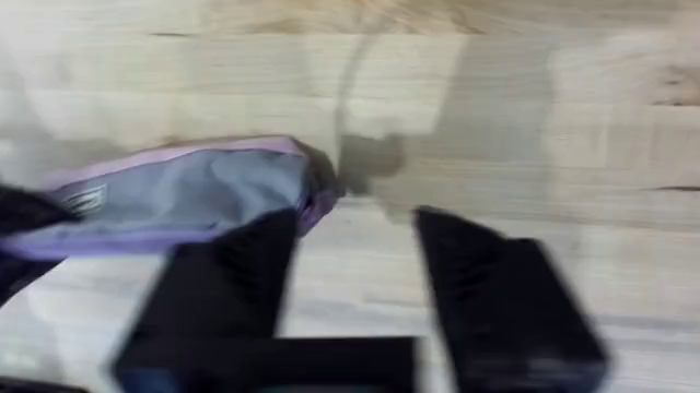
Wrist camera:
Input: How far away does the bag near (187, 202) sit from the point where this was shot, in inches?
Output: The camera sees the bag near (187, 202) at a depth of 10.4 in.
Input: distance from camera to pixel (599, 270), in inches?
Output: Pixel (599, 270) appears at a camera distance of 12.4 in.
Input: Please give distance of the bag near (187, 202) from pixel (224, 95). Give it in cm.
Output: Between the bag near (187, 202) and pixel (224, 95), the distance is 10.2 cm.
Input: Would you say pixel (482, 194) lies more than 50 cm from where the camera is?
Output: No
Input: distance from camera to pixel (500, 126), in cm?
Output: The camera sees pixel (500, 126) at a depth of 29.5 cm.
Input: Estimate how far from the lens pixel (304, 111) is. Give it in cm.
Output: The estimated depth of pixel (304, 111) from the camera is 31.6 cm.
